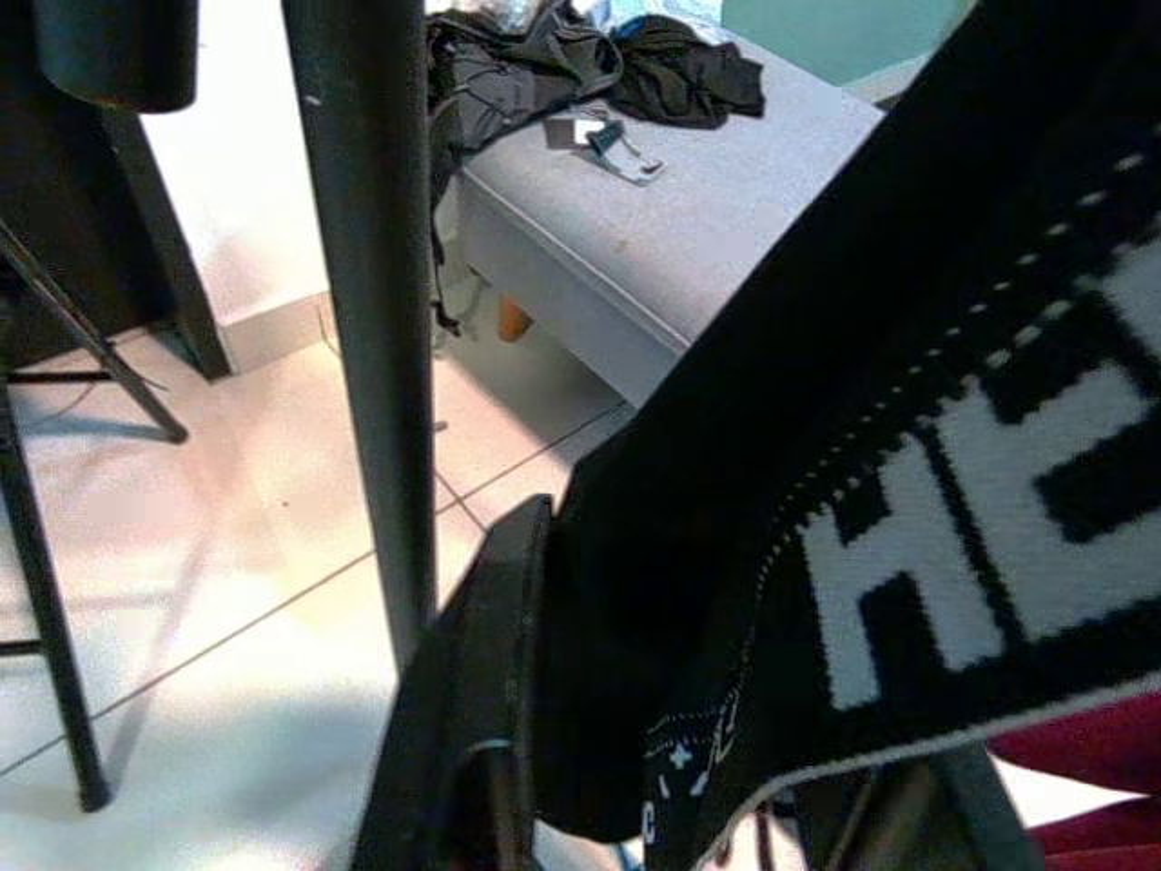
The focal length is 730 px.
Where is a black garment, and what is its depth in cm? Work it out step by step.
Position in the image: (679, 80)
Endpoints: (625, 62), (760, 89)
Apparent span = sqrt((760 - 625)^2 + (89 - 62)^2) = 138 px
Actual span: about 15.8 cm
Depth = focal length * actual span / apparent span = 730 * 15.8 / 138 = 83.6 cm
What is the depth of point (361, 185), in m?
0.088
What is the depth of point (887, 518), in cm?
6.1
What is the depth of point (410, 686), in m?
0.073
